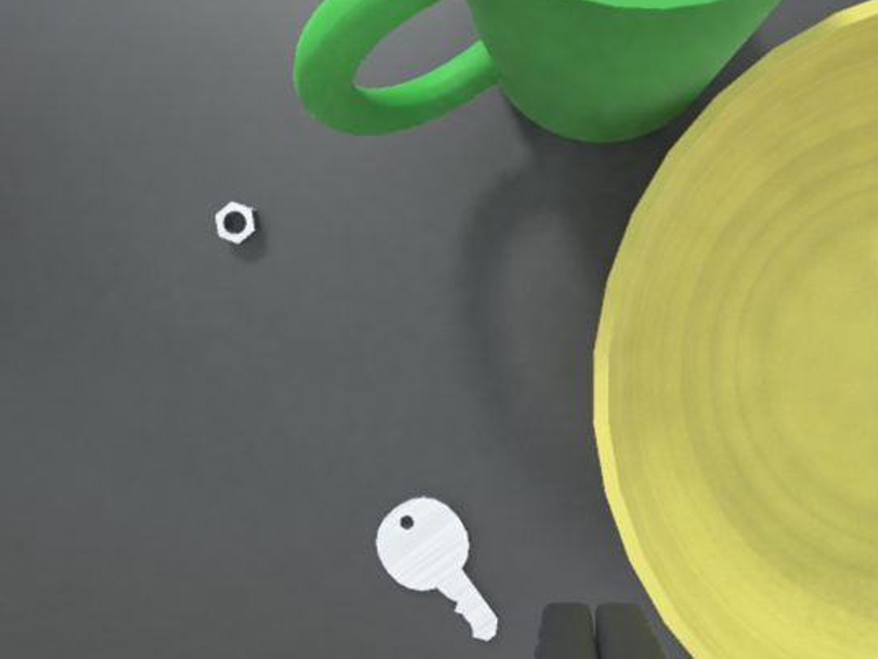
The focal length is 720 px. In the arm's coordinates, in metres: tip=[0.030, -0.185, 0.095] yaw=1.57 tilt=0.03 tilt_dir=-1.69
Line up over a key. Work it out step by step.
Key: at (434, 556)
Going straight down, the gripper lands at: (579, 493)
Gap right in the image ≈ -0.039 m
Gap up in the image ≈ -0.016 m
Image right, in the arm's axes = (cos(yaw), sin(yaw)) = (cos(1.57), sin(1.57)) = (0.001, 1.000)
Image up, in the arm's axes = (-sin(yaw), cos(yaw)) = (-1.000, 0.001)
Move = gap right * image right + gap up * image up = -0.039 * (0.001, 1.000) + (-0.016) * (-1.000, 0.001) = (0.016, -0.039) m
New position = tip + move = (0.030, -0.185) + (0.016, -0.039) = (0.046, -0.224) m
Distance to move = sqrt(0.016^2 + (-0.039)^2) = 0.042 m
Lined up before the move (within 0.02 m)? 0.042 >= 0.02, so no
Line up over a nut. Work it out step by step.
Nut: at (226, 221)
Going straight down, the gripper lands at: (579, 493)
Gap right in the image ≈ -0.095 m
Gap up in the image ≈ 0.074 m
Image right, in the arm's axes = (cos(yaw), sin(yaw)) = (cos(1.57), sin(1.57)) = (0.001, 1.000)
Image up, in the arm's axes = (-sin(yaw), cos(yaw)) = (-1.000, 0.001)
Move = gap right * image right + gap up * image up = -0.095 * (0.001, 1.000) + 0.074 * (-1.000, 0.001) = (-0.074, -0.095) m
New position = tip + move = (0.030, -0.185) + (-0.074, -0.095) = (-0.044, -0.280) m
Distance to move = sqrt((-0.074)^2 + (-0.095)^2) = 0.120 m
Lined up before the move (within 0.02 m)? 0.120 >= 0.02, so no
